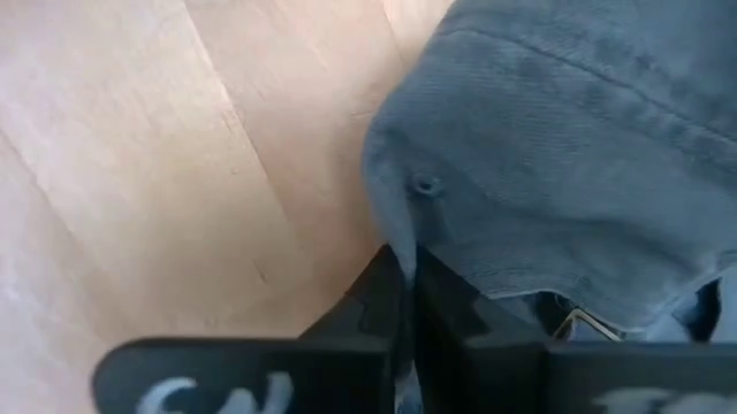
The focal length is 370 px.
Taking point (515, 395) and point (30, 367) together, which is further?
point (30, 367)

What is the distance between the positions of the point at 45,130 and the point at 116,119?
15 mm

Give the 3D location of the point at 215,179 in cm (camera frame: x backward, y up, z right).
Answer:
(-9.4, 0.7, -3.8)

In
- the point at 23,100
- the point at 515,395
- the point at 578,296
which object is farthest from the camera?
the point at 578,296

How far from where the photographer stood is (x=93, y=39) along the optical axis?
8.3 cm

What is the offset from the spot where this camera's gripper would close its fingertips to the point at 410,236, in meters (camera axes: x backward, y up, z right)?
(0.010, 0.010, 0.001)

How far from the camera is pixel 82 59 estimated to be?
83 millimetres

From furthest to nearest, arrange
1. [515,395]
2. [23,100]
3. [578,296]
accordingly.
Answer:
[578,296], [23,100], [515,395]

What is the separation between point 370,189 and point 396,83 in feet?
0.102

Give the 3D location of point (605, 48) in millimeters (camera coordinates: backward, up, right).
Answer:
(-87, 37, 57)

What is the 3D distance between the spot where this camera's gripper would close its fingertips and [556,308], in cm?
4.8

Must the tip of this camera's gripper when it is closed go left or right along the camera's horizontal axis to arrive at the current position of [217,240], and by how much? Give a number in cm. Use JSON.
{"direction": "left", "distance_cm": 4.9}

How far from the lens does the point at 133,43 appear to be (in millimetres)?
85

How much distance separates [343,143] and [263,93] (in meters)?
0.024

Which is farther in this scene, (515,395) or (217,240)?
(217,240)

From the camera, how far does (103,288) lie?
0.090m

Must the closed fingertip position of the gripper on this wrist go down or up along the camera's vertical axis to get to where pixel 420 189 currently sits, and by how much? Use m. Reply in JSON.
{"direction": "up", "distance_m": 0.023}

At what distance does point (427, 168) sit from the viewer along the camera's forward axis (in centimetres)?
9.8

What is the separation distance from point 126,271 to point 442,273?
77mm

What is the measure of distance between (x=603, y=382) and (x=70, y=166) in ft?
0.351

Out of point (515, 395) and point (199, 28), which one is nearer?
point (515, 395)

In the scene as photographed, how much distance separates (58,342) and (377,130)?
93mm

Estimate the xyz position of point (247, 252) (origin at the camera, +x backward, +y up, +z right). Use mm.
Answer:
(-98, -12, -31)

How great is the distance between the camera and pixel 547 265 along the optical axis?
10.6 centimetres

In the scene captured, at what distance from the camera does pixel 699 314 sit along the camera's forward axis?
0.119m

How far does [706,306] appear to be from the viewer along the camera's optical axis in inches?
4.67

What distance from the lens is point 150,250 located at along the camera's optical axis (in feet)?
0.301
